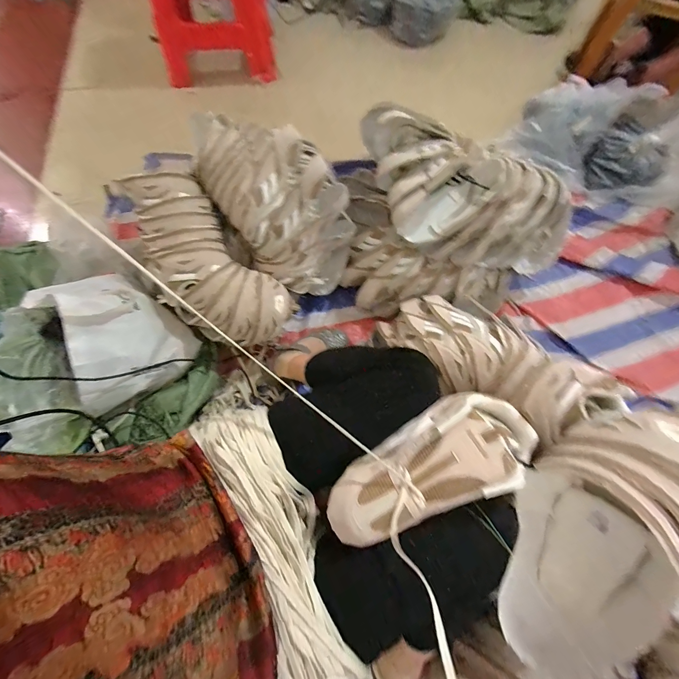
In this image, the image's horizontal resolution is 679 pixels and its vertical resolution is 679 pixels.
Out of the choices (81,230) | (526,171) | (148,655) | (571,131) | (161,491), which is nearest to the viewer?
(148,655)

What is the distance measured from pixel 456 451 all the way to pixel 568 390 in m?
0.195

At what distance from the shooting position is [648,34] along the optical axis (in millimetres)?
1047

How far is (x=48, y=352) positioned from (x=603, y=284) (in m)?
1.291

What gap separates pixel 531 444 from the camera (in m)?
0.391

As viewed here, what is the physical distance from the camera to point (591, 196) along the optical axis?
3.294 feet

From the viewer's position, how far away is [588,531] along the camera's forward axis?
39.5 cm

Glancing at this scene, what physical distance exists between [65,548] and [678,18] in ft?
6.002

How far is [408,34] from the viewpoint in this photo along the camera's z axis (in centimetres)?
131.7

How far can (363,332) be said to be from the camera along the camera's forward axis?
0.843 metres

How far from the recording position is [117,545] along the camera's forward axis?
214 millimetres

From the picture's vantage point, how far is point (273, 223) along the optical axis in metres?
0.664

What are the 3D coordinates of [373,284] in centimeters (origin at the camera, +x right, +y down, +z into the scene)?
(8.2, -13.1, 77.3)

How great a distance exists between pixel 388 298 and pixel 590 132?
866mm

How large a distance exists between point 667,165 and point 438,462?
1269 millimetres

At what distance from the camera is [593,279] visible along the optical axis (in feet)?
2.918

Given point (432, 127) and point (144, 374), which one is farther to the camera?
point (432, 127)

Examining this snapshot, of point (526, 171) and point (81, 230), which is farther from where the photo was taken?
point (81, 230)

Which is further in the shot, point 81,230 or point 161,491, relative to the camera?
point 81,230

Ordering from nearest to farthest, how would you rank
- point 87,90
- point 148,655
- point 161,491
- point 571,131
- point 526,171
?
point 148,655, point 161,491, point 526,171, point 571,131, point 87,90

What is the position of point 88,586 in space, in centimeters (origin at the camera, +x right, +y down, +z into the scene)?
(-14.7, 14.4, 19.0)

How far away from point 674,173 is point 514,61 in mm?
891

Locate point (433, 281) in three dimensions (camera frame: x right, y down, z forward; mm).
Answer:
(218, -134, 758)
